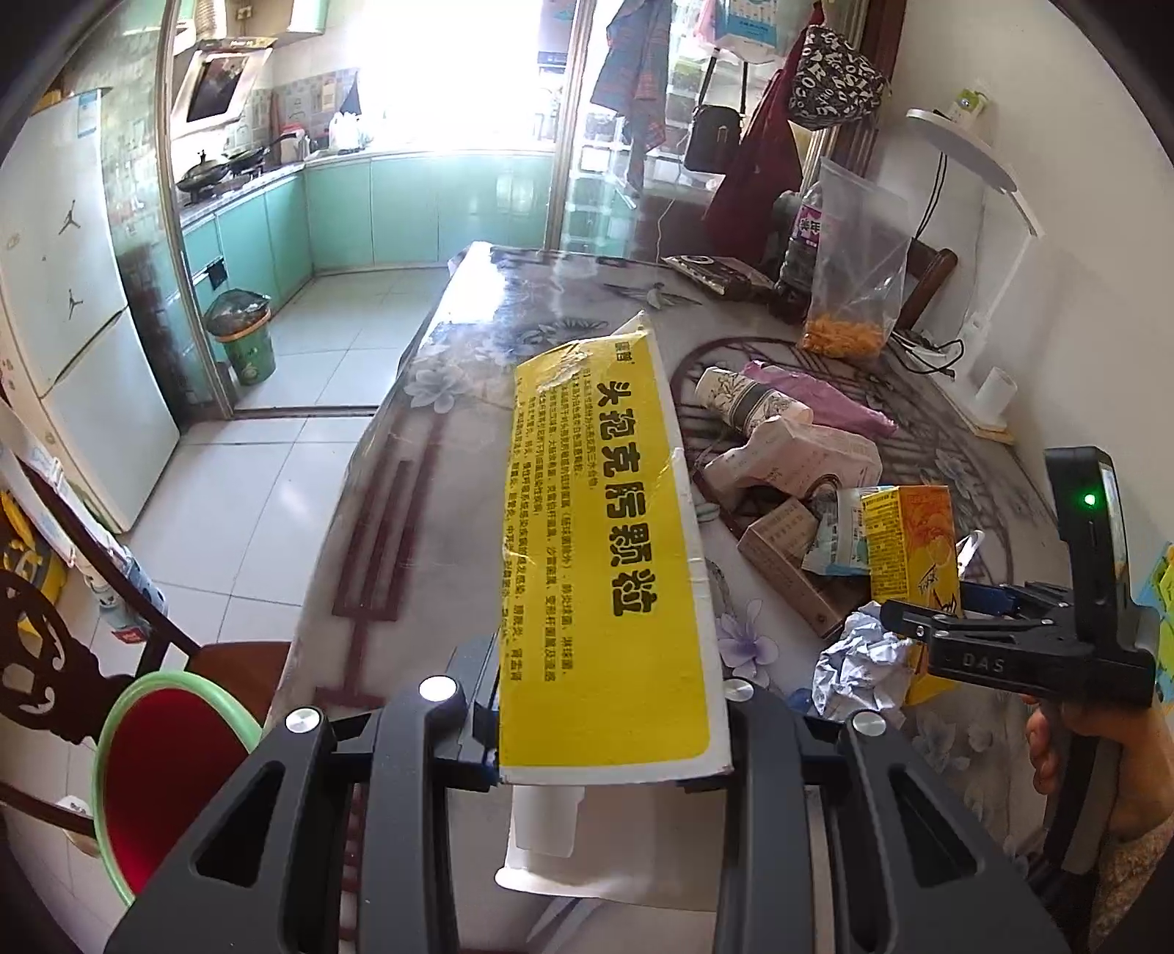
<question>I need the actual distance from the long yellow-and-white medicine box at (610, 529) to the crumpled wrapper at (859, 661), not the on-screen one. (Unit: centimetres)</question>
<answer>The distance is about 19.2 cm.</answer>
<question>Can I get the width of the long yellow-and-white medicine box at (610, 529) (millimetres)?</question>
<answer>The long yellow-and-white medicine box at (610, 529): about 38 mm.</answer>
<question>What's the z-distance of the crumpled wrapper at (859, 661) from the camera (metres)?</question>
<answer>0.193 m or so.</answer>
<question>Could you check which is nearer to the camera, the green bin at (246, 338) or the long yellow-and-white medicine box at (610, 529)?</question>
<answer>I'd say the long yellow-and-white medicine box.</answer>
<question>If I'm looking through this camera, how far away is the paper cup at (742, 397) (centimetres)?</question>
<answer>I'd estimate 33.9 cm.</answer>
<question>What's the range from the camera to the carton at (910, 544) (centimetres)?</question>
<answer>Depth: 20.7 cm.</answer>
